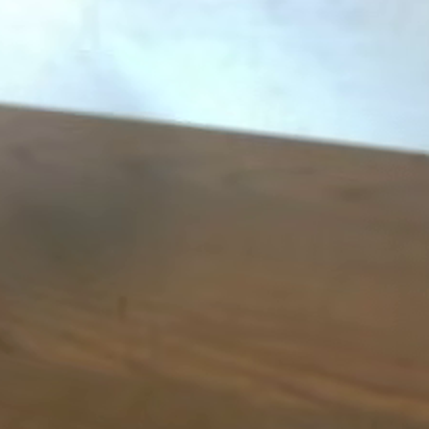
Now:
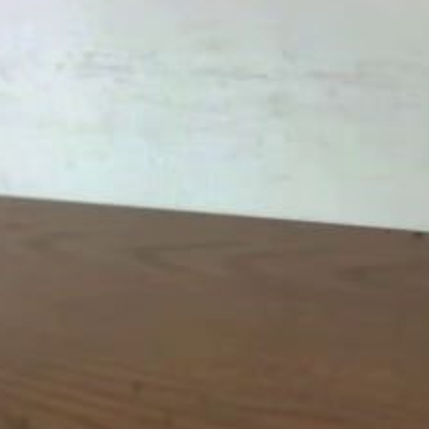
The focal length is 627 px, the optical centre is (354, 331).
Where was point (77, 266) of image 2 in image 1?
[60, 176]
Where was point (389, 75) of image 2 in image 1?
out of view
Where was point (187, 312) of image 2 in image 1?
[175, 228]
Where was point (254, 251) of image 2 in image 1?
[248, 167]
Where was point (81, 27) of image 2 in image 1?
out of view
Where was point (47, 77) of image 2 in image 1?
out of view
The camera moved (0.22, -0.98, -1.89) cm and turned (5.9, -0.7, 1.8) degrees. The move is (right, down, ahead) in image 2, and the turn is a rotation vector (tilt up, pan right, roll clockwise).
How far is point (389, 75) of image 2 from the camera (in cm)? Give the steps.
Same point in image 1: out of view, so can't triangulate
Estimated depth ≈ 55.5 cm
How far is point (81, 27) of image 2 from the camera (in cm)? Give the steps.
Same point in image 1: out of view, so can't triangulate
Estimated depth ≈ 59.0 cm
